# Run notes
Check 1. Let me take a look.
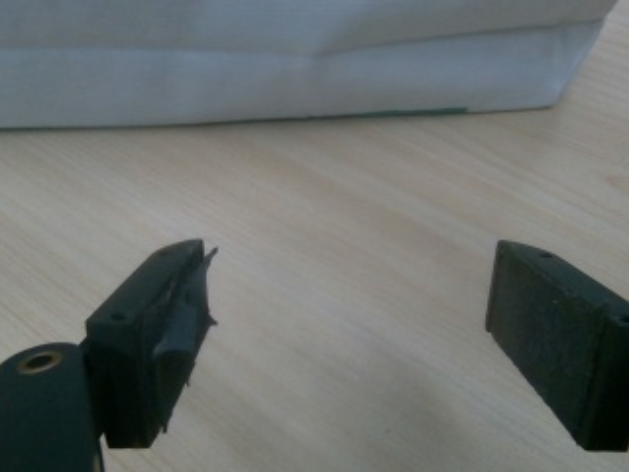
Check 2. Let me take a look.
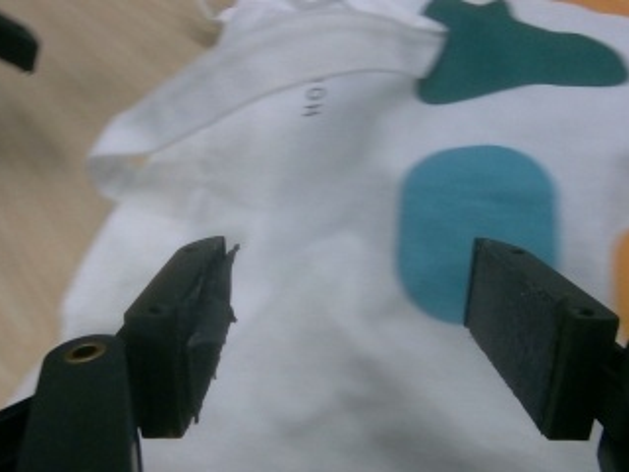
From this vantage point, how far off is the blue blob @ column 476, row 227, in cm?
17.3
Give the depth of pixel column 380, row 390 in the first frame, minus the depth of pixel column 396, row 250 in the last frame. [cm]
-4.1
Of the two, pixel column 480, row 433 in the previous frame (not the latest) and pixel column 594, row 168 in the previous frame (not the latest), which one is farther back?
pixel column 594, row 168 in the previous frame (not the latest)
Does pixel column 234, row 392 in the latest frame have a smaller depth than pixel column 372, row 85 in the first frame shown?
yes
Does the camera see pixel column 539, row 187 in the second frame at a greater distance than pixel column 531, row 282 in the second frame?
yes
